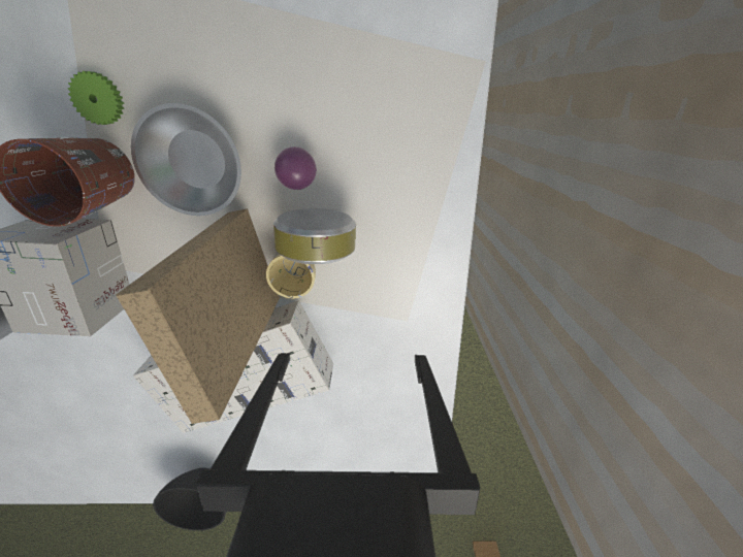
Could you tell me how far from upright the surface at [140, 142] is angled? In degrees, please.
35°.
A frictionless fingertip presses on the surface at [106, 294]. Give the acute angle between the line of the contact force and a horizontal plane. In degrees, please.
0°.
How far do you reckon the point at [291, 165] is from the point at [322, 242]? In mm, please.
83 mm.
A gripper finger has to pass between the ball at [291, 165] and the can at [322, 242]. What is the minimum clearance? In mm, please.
24 mm.
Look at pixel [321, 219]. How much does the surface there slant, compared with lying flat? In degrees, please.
90°.
